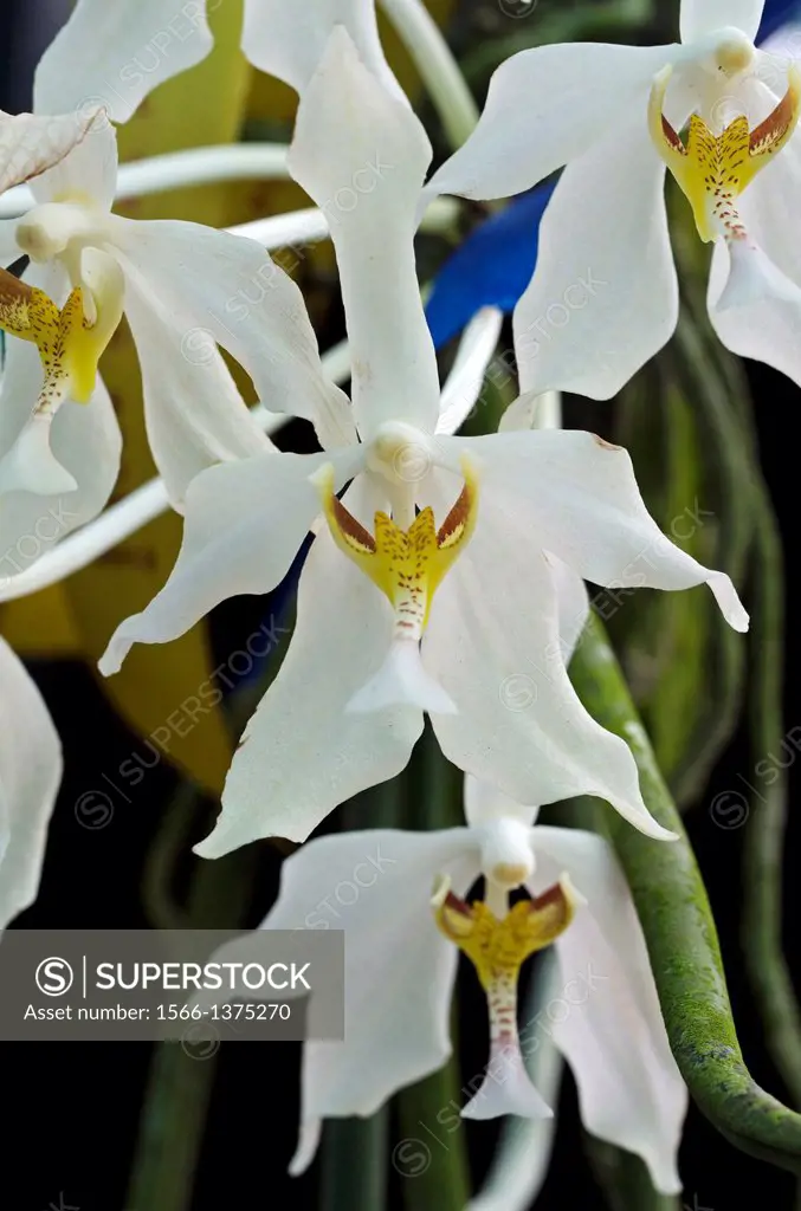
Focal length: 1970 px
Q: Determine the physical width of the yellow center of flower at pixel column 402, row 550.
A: Around 0.011 m, I'd say.
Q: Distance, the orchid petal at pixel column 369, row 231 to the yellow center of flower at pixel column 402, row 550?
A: Straight line: 0.026 m.
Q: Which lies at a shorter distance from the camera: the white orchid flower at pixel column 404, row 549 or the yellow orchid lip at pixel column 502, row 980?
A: The white orchid flower is the nearer one.
